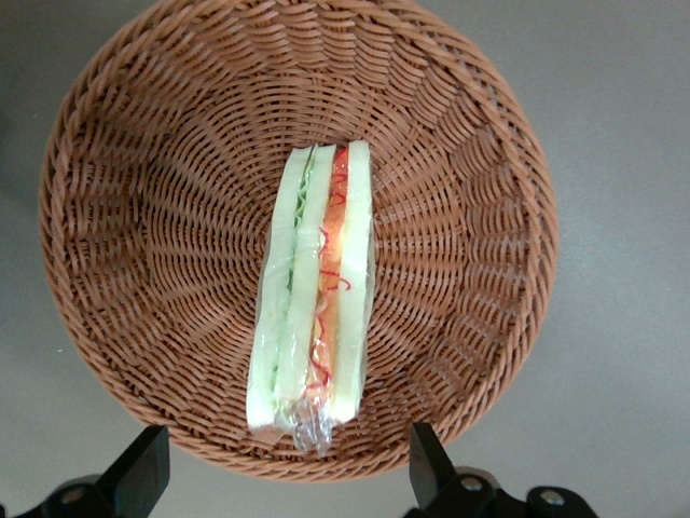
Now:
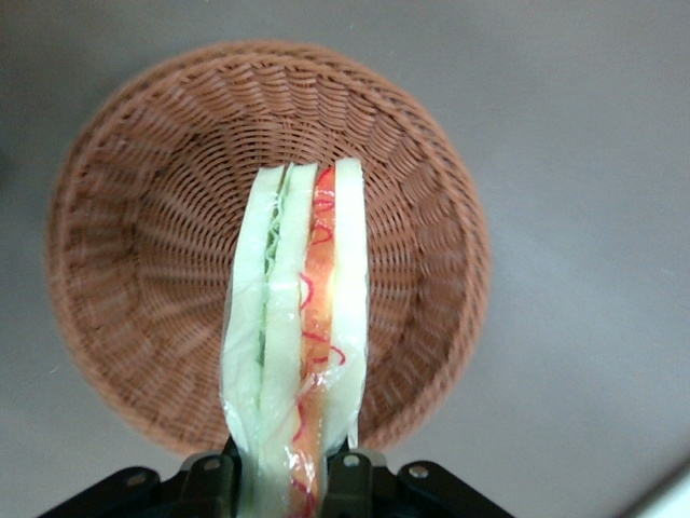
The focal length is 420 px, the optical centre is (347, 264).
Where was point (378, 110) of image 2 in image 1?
[431, 61]
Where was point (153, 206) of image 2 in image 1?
[162, 174]
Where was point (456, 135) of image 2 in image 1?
[519, 96]
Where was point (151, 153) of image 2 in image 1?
[158, 112]
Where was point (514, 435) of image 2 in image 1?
[560, 442]
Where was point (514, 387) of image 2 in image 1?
[565, 391]
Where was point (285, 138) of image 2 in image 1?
[314, 97]
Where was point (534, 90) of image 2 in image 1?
[623, 38]
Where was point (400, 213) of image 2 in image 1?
[447, 189]
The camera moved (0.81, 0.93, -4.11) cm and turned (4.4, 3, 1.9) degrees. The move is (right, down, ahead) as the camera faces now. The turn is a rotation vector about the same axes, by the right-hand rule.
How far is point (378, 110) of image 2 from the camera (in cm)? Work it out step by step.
Match in image 1: (431, 61)
Lens distortion: small
With the camera's turn undone = (431, 61) rotated by (-4.4, -3, -1.9) degrees = (400, 99)
Parallax in x = 400 - 378 = 22 px
Pixels from centre = 400 - 347 = 53 px
Depth = (focal length × move right - pixels from centre × move ahead) / parallax = (420 × 0.81 - 53 × (-4.11)) / 22 = (340.2 - (-217.83)) / 22 = 558.03 / 22 = 25.4 cm
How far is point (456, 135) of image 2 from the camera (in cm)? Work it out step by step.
Match in image 1: (519, 96)
Lens distortion: small
With the camera's turn undone = (519, 96) rotated by (-4.4, -3, -1.9) degrees = (485, 130)
Parallax in x = 485 - 456 = 29 px
Pixels from centre = 485 - 347 = 138 px
Depth = (focal length × move right - pixels from centre × move ahead) / parallax = (420 × 0.81 - 138 × (-4.11)) / 29 = (340.2 - (-567.18)) / 29 = 907.38 / 29 = 31.3 cm
